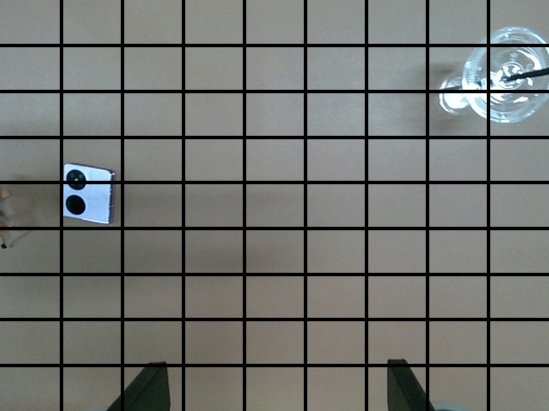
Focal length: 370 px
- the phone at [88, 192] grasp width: 3 inches.
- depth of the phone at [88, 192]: 22 inches.
